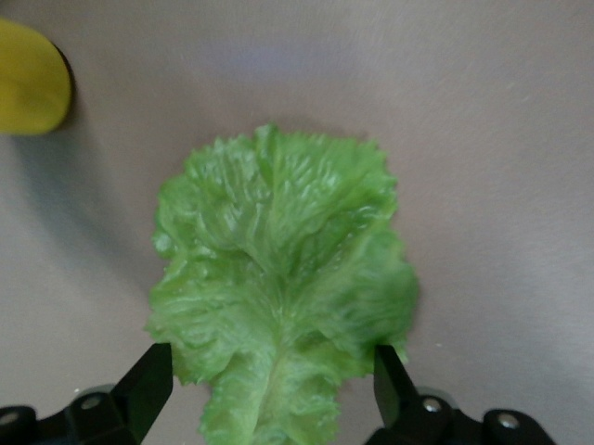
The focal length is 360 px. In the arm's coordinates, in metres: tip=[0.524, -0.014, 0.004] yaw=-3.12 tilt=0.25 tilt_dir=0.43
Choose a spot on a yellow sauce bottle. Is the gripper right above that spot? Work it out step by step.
Yellow sauce bottle: at (35, 90)
Spot straight below the gripper: (275, 354)
Offset right in the picture ≈ -0.097 m
Offset up in the picture ≈ 0.118 m
Picture right, in the arm's axes = (cos(yaw), sin(yaw)) = (cos(-3.12), sin(-3.12)) = (-1.000, -0.022)
Picture up, in the arm's axes = (-sin(yaw), cos(yaw)) = (0.022, -1.000)
Move = offset right × picture right + offset up × picture up = -0.097 × (-1.000, -0.022) + 0.118 × (0.022, -1.000) = (0.100, -0.116) m
Goal = tip + move = (0.524, -0.014) + (0.100, -0.116) = (0.624, -0.130) m
Distance to move = √(0.100² + (-0.116)²) = 0.153 m
Lined up (within 0.02 m)? 0.153 ≥ 0.02, so no
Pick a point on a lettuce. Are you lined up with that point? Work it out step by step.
Lettuce: at (288, 280)
Spot straight below the gripper: (275, 354)
Offset right in the picture ≈ 0.009 m
Offset up in the picture ≈ 0.039 m
Picture right, in the arm's axes = (cos(yaw), sin(yaw)) = (cos(-3.12), sin(-3.12)) = (-1.000, -0.022)
Picture up, in the arm's axes = (-sin(yaw), cos(yaw)) = (0.022, -1.000)
Move = offset right × picture right + offset up × picture up = 0.009 × (-1.000, -0.022) + 0.039 × (0.022, -1.000) = (-0.008, -0.039) m
Goal = tip + move = (0.524, -0.014) + (-0.008, -0.039) = (0.516, -0.053) m
Distance to move = √((-0.008)² + (-0.039)²) = 0.040 m
Lined up (within 0.02 m)? 0.040 ≥ 0.02, so no
